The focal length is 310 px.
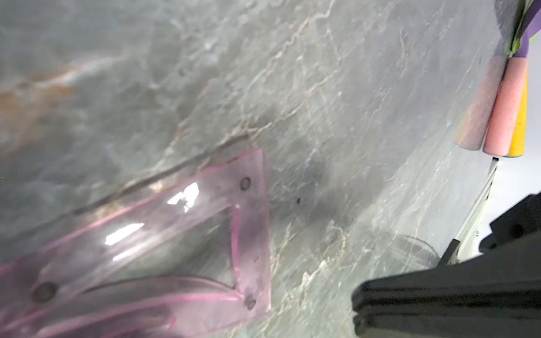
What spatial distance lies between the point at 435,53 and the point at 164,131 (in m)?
0.169

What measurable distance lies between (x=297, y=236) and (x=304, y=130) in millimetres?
41

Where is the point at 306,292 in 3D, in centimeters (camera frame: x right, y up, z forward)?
(1.7, -5.4, 14.4)

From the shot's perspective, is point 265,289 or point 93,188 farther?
point 265,289

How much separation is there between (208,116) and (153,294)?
46mm

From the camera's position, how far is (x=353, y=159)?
0.469 ft

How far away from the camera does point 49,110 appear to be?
5.5 cm

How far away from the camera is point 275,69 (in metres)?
0.092

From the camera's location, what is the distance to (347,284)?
0.589ft

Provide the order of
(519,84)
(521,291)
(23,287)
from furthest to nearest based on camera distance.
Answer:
1. (519,84)
2. (521,291)
3. (23,287)

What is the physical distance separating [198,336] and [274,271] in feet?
0.116

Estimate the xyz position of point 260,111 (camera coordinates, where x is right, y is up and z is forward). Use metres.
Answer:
(-0.003, 0.015, 0.092)

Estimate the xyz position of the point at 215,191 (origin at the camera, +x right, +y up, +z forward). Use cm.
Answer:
(-1.5, -0.6, 8.8)

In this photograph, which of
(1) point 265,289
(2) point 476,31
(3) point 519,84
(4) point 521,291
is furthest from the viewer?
(3) point 519,84

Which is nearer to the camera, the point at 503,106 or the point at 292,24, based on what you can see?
the point at 292,24

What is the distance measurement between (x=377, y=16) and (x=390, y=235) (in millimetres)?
137

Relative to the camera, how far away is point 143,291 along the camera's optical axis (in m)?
0.079

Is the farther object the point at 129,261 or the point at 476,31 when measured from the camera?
the point at 476,31

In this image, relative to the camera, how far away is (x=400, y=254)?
244mm

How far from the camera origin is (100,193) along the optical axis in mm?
65

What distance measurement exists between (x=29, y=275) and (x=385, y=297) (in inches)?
3.63

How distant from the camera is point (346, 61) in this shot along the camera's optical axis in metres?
0.117

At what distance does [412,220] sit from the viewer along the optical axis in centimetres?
24.2
